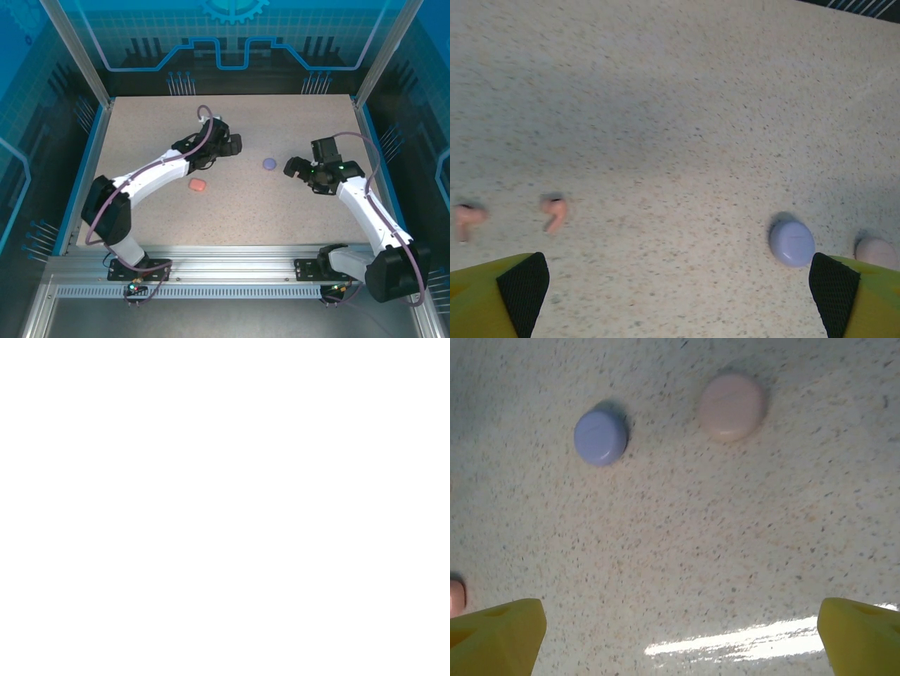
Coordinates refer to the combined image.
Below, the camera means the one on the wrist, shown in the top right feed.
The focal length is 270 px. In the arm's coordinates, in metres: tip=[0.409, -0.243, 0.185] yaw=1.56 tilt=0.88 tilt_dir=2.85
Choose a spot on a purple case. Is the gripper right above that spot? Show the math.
Purple case: pixel (792, 242)
Spot straight below the gripper: (619, 270)
Error right in the picture ≈ 0.172 m
Error up in the picture ≈ 0.029 m
Picture right, in the arm's axes = (cos(yaw), sin(yaw)) = (cos(1.56), sin(1.56)) = (0.011, 1.000)
Picture up, in the arm's axes = (-sin(yaw), cos(yaw)) = (-1.000, 0.011)
Move = error right × picture right + error up × picture up = 0.172 × (0.011, 1.000) + 0.029 × (-1.000, 0.011) = (-0.027, 0.172) m
New position = tip + move = (0.409, -0.243) + (-0.027, 0.172) = (0.382, -0.071) m
Length of the move = √((-0.027)² + 0.172²) = 0.174 m
Lined up (within 0.02 m)? 0.174 ≥ 0.02, so no
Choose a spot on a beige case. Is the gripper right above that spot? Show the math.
Beige case: pixel (874, 250)
Spot straight below the gripper: (619, 270)
Error right in the picture ≈ 0.283 m
Error up in the picture ≈ 0.022 m
Picture right, in the arm's axes = (cos(yaw), sin(yaw)) = (cos(1.56), sin(1.56)) = (0.011, 1.000)
Picture up, in the arm's axes = (-sin(yaw), cos(yaw)) = (-1.000, 0.011)
Move = error right × picture right + error up × picture up = 0.283 × (0.011, 1.000) + 0.022 × (-1.000, 0.011) = (-0.019, 0.283) m
New position = tip + move = (0.409, -0.243) + (-0.019, 0.283) = (0.390, 0.040) m
Length of the move = √((-0.019)² + 0.283²) = 0.284 m
Lined up (within 0.02 m)? 0.284 ≥ 0.02, so no
